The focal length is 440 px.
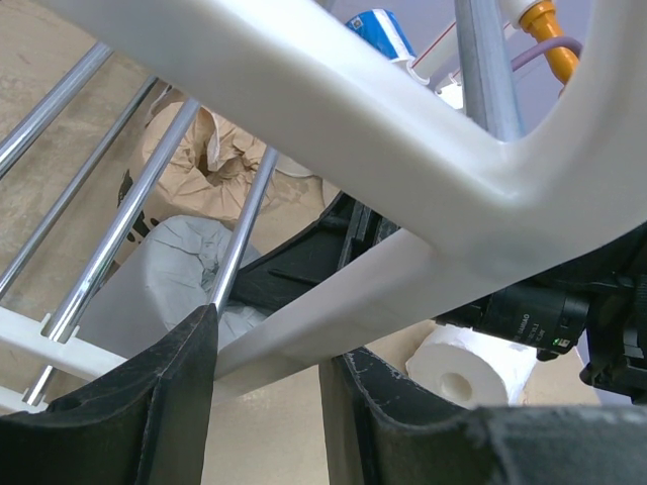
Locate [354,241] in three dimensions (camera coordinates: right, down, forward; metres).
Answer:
(0.017, 0.000, 0.256)

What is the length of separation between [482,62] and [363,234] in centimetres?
15.6

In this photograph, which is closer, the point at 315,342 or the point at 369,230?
the point at 315,342

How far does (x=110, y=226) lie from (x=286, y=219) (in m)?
0.331

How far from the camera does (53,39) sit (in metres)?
0.442

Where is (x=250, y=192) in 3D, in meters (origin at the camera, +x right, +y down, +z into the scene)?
(-0.044, -0.030, 0.259)

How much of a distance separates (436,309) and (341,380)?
24mm

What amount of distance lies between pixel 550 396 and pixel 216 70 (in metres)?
0.746

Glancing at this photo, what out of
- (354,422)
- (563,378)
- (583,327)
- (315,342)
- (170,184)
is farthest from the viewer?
(563,378)

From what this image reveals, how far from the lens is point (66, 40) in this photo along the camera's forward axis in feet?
1.476

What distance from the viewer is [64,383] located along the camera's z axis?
0.314 metres

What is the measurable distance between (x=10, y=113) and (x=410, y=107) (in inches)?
17.77

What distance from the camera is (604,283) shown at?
0.216 m

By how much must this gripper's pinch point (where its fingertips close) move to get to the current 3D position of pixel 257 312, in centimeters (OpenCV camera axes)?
(-2.4, 2.0, 13.1)

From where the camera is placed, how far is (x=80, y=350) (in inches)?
6.40

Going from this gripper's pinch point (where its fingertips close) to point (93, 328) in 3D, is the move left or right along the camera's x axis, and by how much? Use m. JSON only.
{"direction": "left", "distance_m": 0.107}

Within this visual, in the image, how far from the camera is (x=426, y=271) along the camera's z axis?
0.079 m

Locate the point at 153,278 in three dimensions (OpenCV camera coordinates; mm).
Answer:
(-98, 21, 244)

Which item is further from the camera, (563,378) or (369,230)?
(563,378)

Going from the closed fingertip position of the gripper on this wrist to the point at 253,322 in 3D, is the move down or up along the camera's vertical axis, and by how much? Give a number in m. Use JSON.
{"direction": "down", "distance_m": 0.025}

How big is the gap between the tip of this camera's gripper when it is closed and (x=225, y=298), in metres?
0.072

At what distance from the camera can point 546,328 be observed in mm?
241

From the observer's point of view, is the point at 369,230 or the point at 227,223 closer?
the point at 369,230

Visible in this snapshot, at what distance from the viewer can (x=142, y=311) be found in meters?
0.234

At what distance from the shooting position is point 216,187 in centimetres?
30.3

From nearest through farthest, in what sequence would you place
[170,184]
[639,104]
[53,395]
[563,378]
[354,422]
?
[639,104] < [354,422] < [170,184] < [53,395] < [563,378]

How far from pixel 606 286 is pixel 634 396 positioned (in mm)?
64
